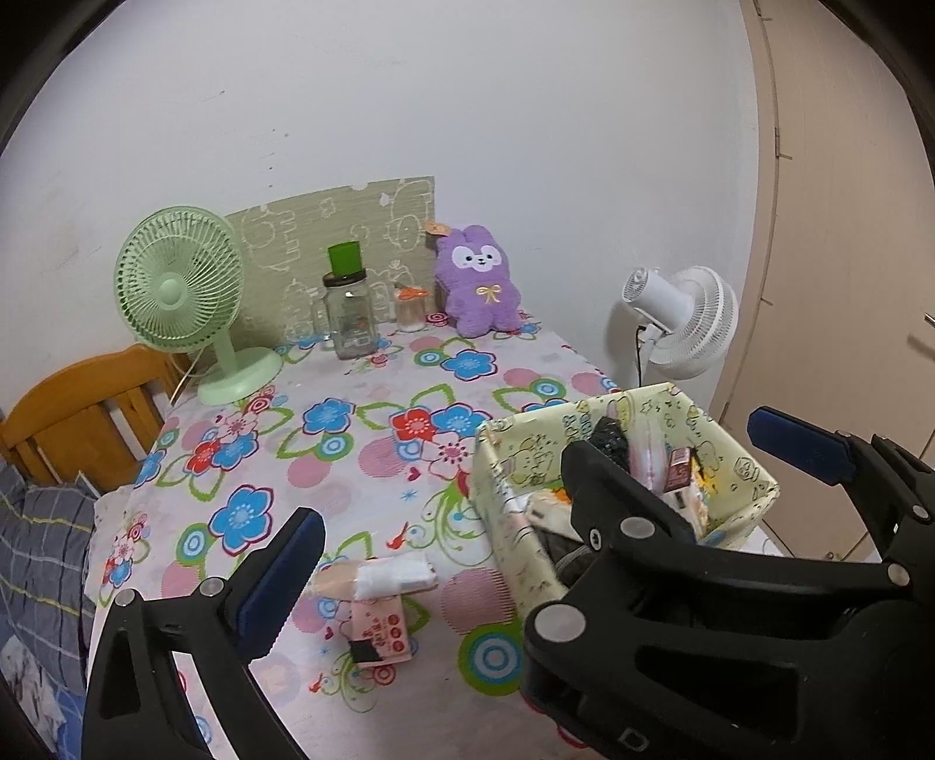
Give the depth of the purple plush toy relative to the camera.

59.1 centimetres

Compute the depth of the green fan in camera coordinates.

31.8 centimetres

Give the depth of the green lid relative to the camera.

48.6 centimetres

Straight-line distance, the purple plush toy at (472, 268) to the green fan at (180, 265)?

46.6 centimetres

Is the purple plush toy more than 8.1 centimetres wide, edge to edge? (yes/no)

yes

